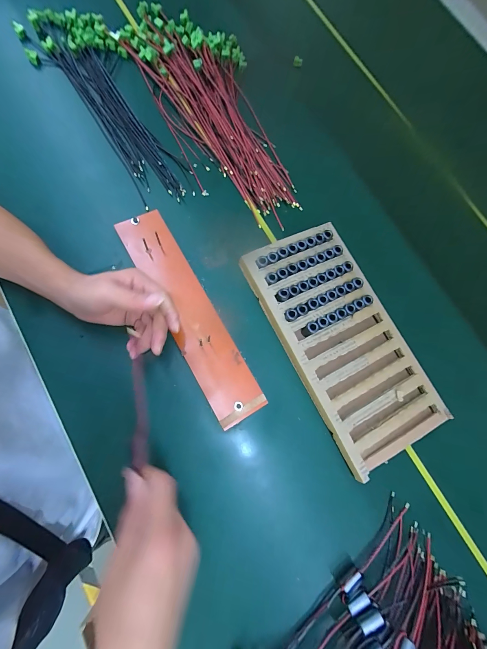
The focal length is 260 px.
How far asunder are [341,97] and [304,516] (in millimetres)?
1012

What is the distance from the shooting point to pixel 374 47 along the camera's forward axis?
2.329 feet

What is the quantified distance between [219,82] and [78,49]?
268 millimetres

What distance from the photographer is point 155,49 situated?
0.497 m

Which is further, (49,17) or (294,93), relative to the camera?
(294,93)

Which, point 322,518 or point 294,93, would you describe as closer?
point 322,518

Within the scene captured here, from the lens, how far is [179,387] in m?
0.360

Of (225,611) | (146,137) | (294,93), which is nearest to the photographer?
(225,611)

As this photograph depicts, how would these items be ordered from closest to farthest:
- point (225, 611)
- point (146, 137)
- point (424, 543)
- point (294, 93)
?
1. point (225, 611)
2. point (424, 543)
3. point (146, 137)
4. point (294, 93)

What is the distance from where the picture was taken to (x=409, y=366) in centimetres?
39.8

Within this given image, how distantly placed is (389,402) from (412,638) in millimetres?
254

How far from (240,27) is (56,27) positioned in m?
0.403

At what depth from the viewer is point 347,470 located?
364mm

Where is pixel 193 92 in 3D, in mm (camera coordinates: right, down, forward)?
(-97, -447, 495)

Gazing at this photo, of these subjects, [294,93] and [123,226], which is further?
[294,93]

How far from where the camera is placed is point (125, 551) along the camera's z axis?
0.668 feet

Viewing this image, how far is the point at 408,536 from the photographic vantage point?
13.59 inches

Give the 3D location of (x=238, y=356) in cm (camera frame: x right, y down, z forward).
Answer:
(-0.8, 4.6, 37.4)

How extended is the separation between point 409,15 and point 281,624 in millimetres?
1159

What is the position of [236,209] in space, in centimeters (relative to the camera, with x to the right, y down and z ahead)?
(-1.2, -20.3, 45.5)

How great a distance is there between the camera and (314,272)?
15.99 inches

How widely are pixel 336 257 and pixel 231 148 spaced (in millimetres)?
282

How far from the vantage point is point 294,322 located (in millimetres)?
380
